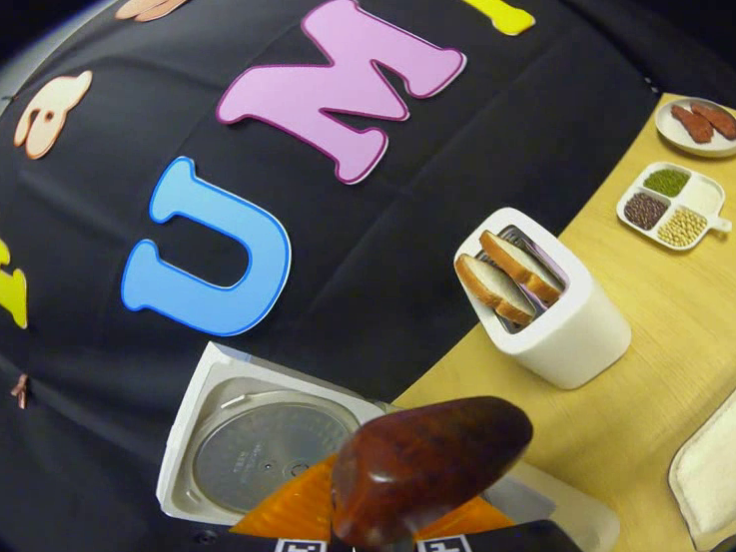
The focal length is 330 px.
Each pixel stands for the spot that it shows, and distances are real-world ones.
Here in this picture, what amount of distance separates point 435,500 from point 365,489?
0.80 inches

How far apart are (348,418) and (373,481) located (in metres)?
0.246

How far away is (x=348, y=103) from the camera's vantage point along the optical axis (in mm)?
448

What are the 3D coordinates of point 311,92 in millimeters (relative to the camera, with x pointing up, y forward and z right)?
(341, 431, -89)

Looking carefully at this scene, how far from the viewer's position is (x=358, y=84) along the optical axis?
1.430ft

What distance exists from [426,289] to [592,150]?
0.524 meters

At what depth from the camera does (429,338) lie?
24.77 inches

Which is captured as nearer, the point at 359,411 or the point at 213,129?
the point at 359,411

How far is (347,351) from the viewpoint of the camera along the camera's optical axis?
61.1 centimetres

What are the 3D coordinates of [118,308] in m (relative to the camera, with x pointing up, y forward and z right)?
(-0.054, 0.484, -0.490)

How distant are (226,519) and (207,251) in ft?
1.499

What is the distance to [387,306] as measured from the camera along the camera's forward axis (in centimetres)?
59.1

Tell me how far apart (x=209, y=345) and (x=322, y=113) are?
1.385 ft

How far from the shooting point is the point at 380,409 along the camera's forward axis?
30.7 centimetres

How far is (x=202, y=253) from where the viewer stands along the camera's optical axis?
1.625 feet

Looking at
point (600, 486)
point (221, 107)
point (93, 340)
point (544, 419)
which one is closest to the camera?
point (600, 486)

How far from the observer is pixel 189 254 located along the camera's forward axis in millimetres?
491

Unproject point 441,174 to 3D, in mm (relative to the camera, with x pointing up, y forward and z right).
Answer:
(201, 515, 125)

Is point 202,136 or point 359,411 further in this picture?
point 202,136

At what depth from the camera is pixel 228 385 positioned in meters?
0.232

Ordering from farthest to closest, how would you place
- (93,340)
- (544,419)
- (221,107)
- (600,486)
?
1. (93,340)
2. (221,107)
3. (544,419)
4. (600,486)

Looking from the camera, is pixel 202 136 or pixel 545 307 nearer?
pixel 545 307

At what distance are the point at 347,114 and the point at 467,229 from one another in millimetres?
309
